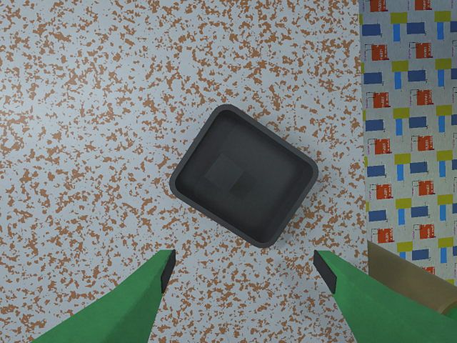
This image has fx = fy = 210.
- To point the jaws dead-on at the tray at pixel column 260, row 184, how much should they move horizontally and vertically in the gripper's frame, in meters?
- Right by 0.032 m and up by 0.001 m
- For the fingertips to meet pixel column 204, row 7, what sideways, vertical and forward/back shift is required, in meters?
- Left by 0.036 m, up by 0.213 m and forward by 0.183 m
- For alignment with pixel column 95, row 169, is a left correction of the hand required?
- Yes
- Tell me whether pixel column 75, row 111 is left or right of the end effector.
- Left
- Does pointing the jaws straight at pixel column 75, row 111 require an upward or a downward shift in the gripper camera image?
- Up
